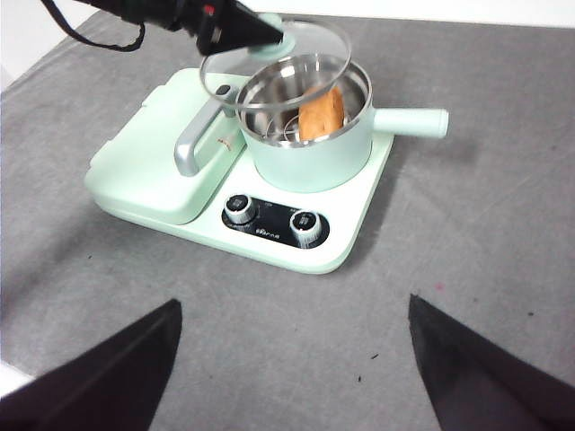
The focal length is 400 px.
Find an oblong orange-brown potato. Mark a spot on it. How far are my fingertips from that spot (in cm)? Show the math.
Where the fingertips would meet: at (298, 311), depth ~ 12.3 cm
Oblong orange-brown potato: at (321, 114), depth ~ 45.3 cm
Ahead = object depth - fingertip depth = 45.3 - 12.3 = 33.0 cm
Right of the fingertips ~ 2.9 cm
Down from the fingertips ~ -14.1 cm
Distance = sqrt(ahead**2 + right**2 + down**2) = sqrt(33.0**2 + 2.9**2 + (-14.1)**2) = 36.0 cm
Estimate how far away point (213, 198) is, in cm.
50.5
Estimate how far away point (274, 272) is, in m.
0.491
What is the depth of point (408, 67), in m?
0.678
